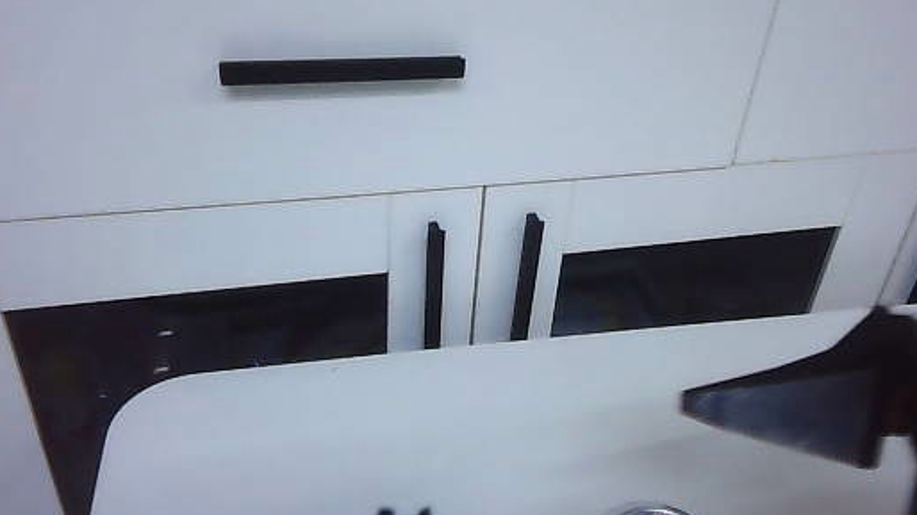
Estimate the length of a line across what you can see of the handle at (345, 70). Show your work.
Actual size ≈ 14.8 cm
Opposite edges: (220, 74), (464, 68)
Size in pixels = sqrt((464 - 220)^2 + (74 - 68)^2) = 244 px
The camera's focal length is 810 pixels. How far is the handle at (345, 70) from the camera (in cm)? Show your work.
Distance = focal length * actual size / size in pixels = 810 * 14.8 / 244 = 49.1 cm
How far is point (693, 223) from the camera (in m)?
0.661
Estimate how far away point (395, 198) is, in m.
0.573
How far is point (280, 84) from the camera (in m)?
0.490
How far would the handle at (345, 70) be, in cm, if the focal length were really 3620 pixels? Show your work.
Distance = focal length * actual size / size in pixels = 3620 * 14.8 / 244 = 219.6 cm
